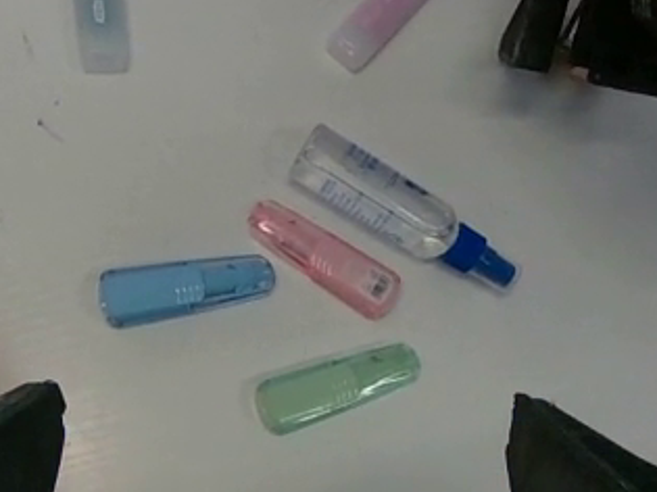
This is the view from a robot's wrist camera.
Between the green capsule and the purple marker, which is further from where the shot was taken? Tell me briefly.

I think the purple marker.

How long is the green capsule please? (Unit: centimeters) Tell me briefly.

It's 9 cm long.

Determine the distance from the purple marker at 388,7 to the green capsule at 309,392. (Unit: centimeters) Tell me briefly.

Roughly 22 cm.

